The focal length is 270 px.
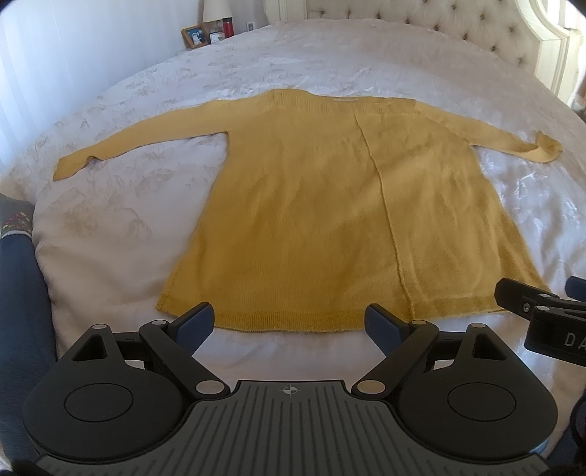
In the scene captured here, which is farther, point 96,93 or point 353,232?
point 96,93

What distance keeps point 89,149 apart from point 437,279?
0.627 metres

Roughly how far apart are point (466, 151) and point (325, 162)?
0.262 m

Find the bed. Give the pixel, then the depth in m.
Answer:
[109,204], 0.307 m

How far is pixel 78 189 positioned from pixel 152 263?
0.859 feet

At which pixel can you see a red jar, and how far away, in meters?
(227, 26), 1.224 meters

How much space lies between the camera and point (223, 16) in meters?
1.257

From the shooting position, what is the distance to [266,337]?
0.204 metres

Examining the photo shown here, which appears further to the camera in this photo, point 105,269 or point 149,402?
point 105,269

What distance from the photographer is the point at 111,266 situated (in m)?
0.246

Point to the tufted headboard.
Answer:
(441,14)

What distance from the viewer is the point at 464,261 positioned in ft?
0.786

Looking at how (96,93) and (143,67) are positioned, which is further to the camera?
(143,67)

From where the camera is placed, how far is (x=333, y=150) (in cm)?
36.4

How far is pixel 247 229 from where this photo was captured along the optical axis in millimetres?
276

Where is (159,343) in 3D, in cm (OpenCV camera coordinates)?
(-4.4, 3.3, 7.9)

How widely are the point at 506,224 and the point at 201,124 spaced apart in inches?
19.98

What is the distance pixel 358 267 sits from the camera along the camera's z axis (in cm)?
24.2

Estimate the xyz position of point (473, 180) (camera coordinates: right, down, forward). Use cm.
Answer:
(26.7, -9.5, 32.5)

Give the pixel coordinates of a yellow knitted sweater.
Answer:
(311,204)

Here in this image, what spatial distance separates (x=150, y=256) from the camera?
25.2 centimetres
